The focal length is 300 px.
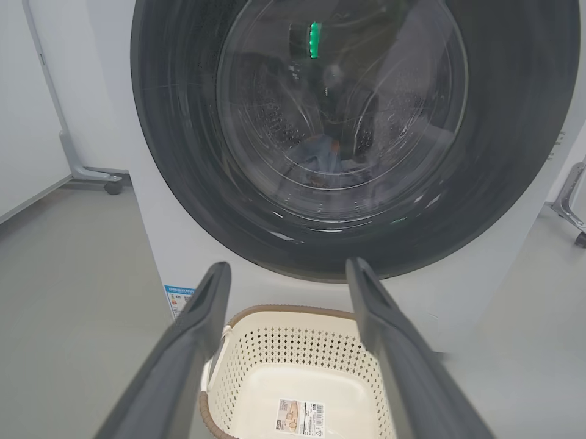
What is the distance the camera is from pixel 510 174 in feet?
1.04

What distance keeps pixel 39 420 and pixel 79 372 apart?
0.266 ft

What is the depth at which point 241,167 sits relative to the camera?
37.3cm

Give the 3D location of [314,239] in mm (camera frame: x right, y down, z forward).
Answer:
(28, 27, 386)

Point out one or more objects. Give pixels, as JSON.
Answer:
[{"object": "clothes", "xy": [321, 153]}, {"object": "door glass", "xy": [342, 110]}]

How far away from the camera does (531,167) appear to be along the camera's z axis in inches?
11.94

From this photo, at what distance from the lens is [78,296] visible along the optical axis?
583mm

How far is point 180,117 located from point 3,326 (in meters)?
0.52

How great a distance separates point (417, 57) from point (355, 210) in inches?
7.07

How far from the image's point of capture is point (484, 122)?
0.32 metres

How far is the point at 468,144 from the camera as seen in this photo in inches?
13.02

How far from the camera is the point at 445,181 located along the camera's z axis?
1.153ft

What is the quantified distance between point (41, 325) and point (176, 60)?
0.53 meters

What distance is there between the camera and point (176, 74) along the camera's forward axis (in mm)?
311

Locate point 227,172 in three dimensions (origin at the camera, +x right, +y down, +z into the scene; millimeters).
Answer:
(-78, -57, 367)
